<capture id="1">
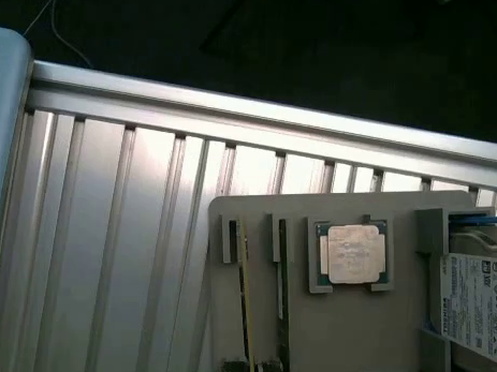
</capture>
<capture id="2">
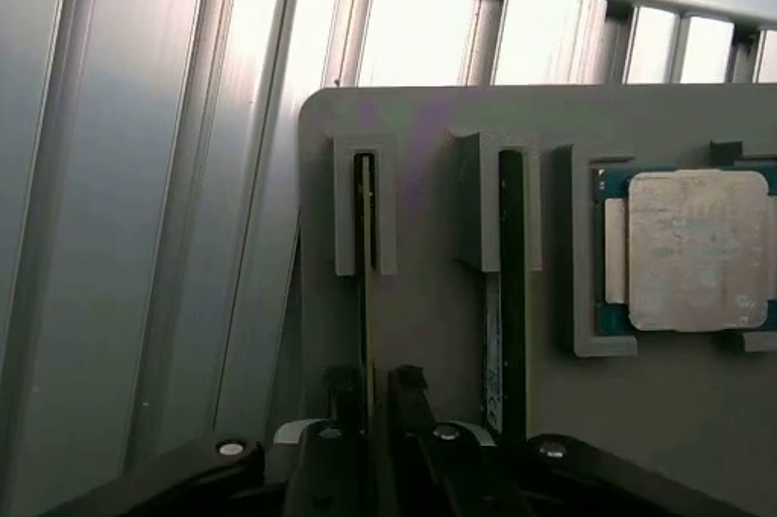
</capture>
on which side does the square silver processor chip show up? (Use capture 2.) right
